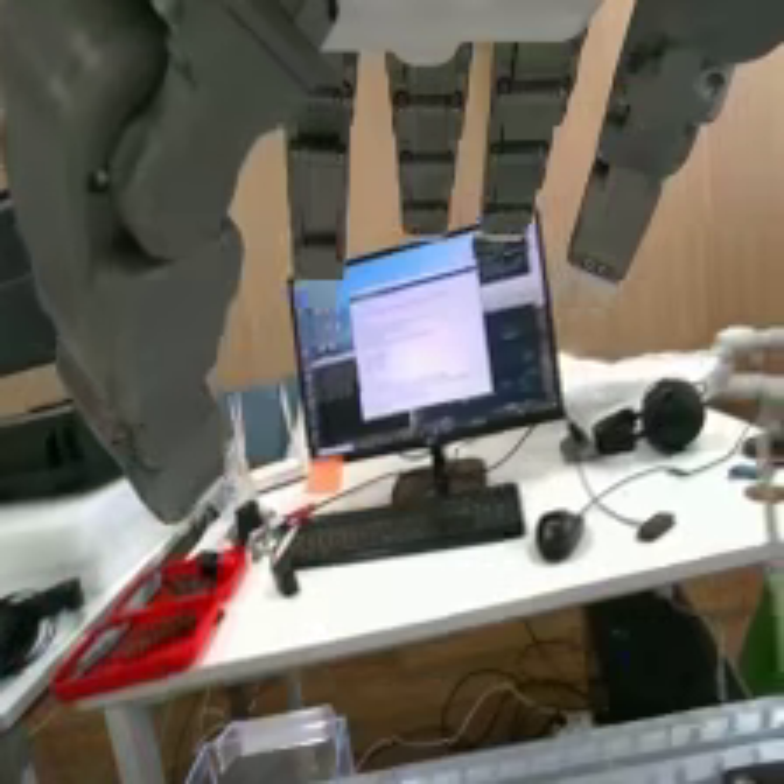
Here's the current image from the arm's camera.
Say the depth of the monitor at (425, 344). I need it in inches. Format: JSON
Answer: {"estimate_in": 39.3}
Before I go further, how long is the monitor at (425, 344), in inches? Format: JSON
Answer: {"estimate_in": 20.9}
